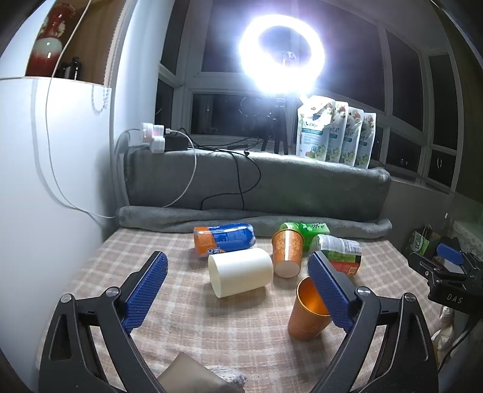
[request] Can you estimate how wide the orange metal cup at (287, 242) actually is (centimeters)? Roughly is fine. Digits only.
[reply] 6
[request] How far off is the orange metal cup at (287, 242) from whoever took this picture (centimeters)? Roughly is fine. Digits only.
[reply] 35
